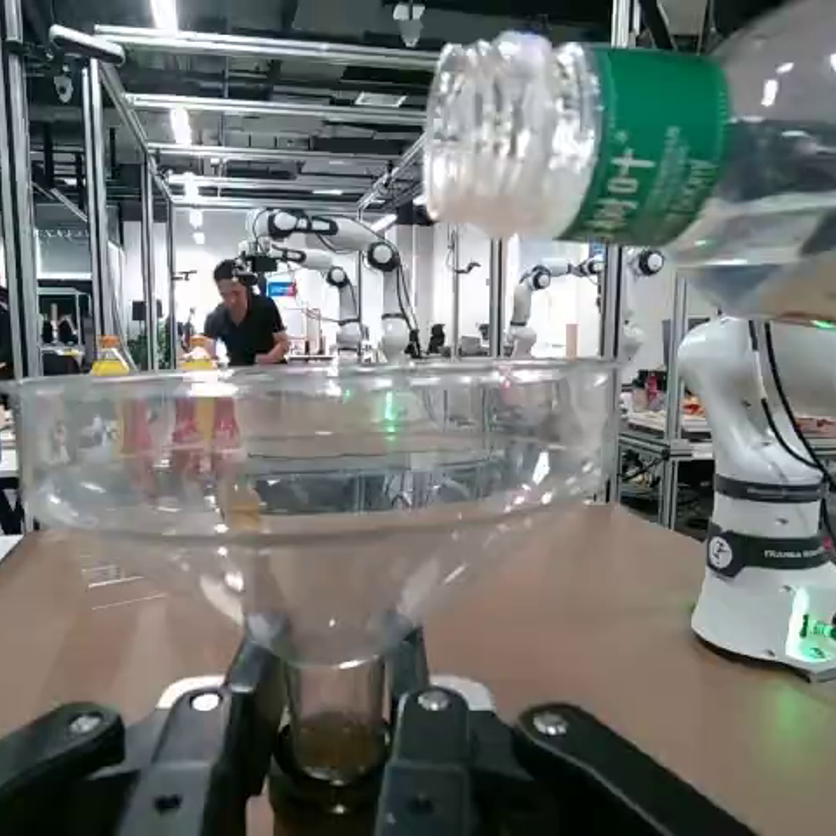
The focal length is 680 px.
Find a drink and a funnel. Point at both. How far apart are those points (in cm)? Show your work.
Drink: at (772, 157), depth ≈ 18.3 cm
Funnel: at (326, 500), depth ≈ 10.0 cm
Difference across the image ≈ 14.3 cm
Depth difference = 18.3 - 10.0 = 8.3 cm
Straight-line distance = √(difference across the image² + depth difference²) = √(14.3² + 8.3²) = 16.5 cm
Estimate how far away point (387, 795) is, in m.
0.08
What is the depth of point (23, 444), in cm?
11.1
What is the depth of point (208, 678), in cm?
72.3
